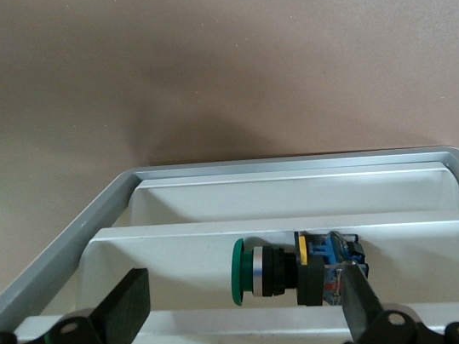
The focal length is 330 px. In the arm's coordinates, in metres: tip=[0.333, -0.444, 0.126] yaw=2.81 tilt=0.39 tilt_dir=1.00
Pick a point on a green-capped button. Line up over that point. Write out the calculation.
Green-capped button: pixel (290, 266)
Where the gripper would land: (247, 274)
Gap right in the picture ≈ 0.021 m
Gap up in the picture ≈ -0.015 m, after correcting for the viewing angle (in raw pixels, the point is above the landing spot)
Picture right, in the arm's axes = (cos(yaw), sin(yaw)) = (cos(2.81), sin(2.81)) = (-0.946, 0.326)
Picture up, in the arm's axes = (-sin(yaw), cos(yaw)) = (-0.326, -0.946)
Move = gap right * picture right + gap up * picture up = 0.021 * (-0.946, 0.326) + (-0.015) * (-0.326, -0.946) = (-0.015, 0.021) m
Target = tip + move = (0.333, -0.444) + (-0.015, 0.021) = (0.318, -0.423) m
Distance to move = sqrt((-0.015)^2 + 0.021^2) = 0.026 m
Lined up before moving (within 0.02 m)? 0.026 >= 0.02, so no
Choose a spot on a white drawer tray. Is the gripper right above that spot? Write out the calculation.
White drawer tray: pixel (163, 257)
Where the gripper would land: (247, 274)
Gap right in the picture ≈ -0.062 m
Gap up in the picture ≈ -0.029 m, after correcting for the viewing angle (in raw pixels, the point is above the landing spot)
Picture right, in the arm's axes = (cos(yaw), sin(yaw)) = (cos(2.81), sin(2.81)) = (-0.946, 0.326)
Picture up, in the arm's axes = (-sin(yaw), cos(yaw)) = (-0.326, -0.946)
Move = gap right * picture right + gap up * picture up = -0.062 * (-0.946, 0.326) + (-0.029) * (-0.326, -0.946) = (0.068, 0.007) m
Target = tip + move = (0.333, -0.444) + (0.068, 0.007) = (0.401, -0.437) m
Distance to move = sqrt(0.068^2 + 0.007^2) = 0.068 m
Lined up (within 0.02 m)? 0.068 >= 0.02, so no
